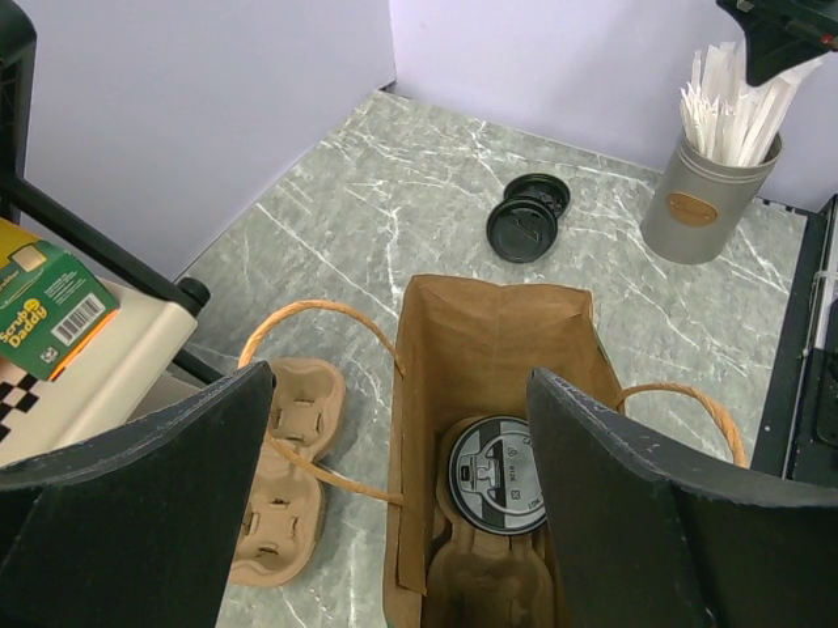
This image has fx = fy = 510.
gripper has to go left to reach the brown pulp cup carrier seen at (259,568)?
[a] No
[b] Yes
Answer: b
Where is the brown paper bag seen at (473,339) left-right relative to the gripper fingers, and how far?
[a] left by 44 millimetres
[b] right by 44 millimetres
Answer: b
Where along the depth axis is the brown paper bag seen at (473,339), counting from the camera?
[a] 366 millimetres
[b] 170 millimetres
[c] 789 millimetres
Answer: a
Work out how far the brown pulp cup carrier seen at (259,568) is from the camera's viewpoint.
[a] 215 millimetres
[b] 431 millimetres
[c] 866 millimetres
Answer: b
